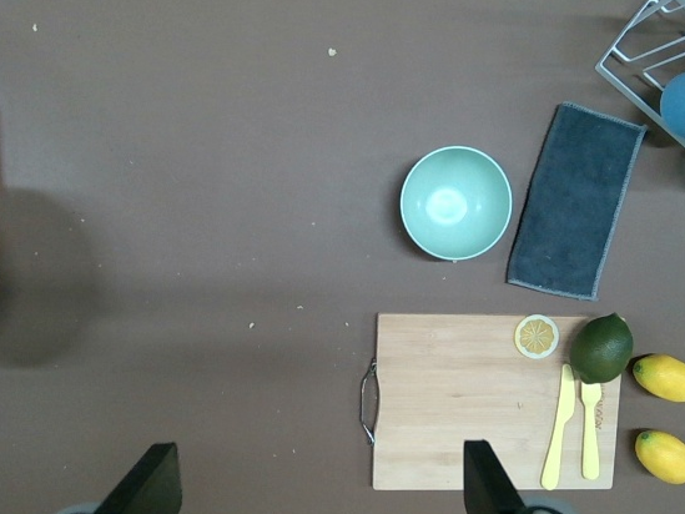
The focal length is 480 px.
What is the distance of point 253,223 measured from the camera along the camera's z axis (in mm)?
616

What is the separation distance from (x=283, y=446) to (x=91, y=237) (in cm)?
36.3

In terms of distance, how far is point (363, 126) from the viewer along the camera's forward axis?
2.010ft

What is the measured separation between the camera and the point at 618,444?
0.64 metres

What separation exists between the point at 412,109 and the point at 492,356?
0.33 m

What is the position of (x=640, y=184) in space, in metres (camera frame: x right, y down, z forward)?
(0.392, -0.096, 0.623)

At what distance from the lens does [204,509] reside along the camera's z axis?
2.078 ft

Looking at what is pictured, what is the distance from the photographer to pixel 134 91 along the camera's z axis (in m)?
0.60

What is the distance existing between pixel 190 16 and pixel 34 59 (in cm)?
19.6

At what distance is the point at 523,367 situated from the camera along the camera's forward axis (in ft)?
2.04

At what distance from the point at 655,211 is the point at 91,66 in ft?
2.43

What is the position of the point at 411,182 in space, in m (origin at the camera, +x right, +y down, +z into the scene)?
(0.083, -0.089, 0.584)

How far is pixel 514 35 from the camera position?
2.001 ft

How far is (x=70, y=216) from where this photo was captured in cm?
61.2

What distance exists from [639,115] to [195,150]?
0.57 m

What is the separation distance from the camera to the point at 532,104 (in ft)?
2.02

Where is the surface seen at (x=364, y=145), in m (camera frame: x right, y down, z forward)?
(0.029, -0.141, 0.614)

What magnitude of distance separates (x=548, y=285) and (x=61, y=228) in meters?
0.63
